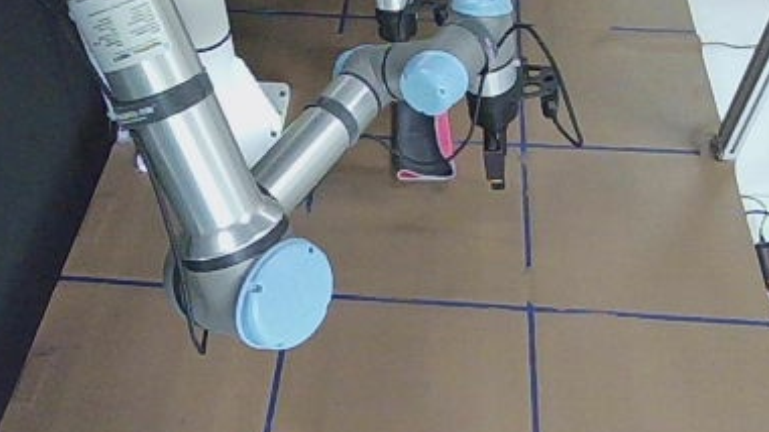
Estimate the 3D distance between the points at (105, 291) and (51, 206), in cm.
28.8
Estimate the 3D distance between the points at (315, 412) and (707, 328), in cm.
64.9
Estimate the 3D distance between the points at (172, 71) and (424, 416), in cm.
64.2
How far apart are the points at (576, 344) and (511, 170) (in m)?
0.40
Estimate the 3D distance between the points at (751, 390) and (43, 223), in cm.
126.3
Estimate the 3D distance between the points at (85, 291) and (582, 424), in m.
0.84
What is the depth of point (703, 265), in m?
1.30
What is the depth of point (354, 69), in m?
1.00
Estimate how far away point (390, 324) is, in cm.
122.4
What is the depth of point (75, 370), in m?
1.17
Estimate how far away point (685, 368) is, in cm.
117.7
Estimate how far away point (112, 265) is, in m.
1.29
